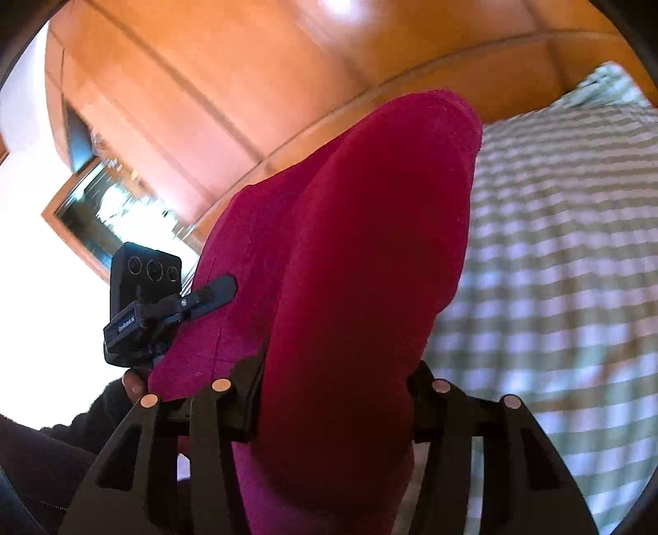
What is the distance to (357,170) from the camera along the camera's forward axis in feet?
0.29

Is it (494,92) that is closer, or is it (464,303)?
(464,303)

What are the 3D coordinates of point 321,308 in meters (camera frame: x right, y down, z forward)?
(-0.001, 0.009, 0.082)

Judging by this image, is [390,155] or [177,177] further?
[177,177]

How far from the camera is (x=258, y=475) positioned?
0.227 ft

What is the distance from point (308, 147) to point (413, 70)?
0.32 metres

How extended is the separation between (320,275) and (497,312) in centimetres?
17.1

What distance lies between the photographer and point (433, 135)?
0.303 ft

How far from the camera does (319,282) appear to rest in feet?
0.28

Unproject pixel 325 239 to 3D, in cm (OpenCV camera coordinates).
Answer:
(0.0, -1.4, 8.7)

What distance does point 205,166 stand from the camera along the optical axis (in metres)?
0.74

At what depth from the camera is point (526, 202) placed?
198mm

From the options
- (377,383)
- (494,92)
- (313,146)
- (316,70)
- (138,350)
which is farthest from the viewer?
(313,146)

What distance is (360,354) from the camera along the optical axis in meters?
0.08

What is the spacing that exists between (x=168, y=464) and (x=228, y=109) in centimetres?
72.4

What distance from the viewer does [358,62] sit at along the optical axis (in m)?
0.34

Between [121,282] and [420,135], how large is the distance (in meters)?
0.18

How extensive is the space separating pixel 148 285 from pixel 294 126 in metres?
0.52

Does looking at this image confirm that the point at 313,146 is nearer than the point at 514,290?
No

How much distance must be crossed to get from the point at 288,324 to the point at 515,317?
7.12 inches

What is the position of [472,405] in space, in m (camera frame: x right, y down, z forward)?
(0.049, 0.043, 0.067)

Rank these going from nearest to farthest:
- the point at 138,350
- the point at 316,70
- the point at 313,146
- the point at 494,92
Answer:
the point at 138,350 < the point at 494,92 < the point at 316,70 < the point at 313,146

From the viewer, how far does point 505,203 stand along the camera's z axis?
0.717ft
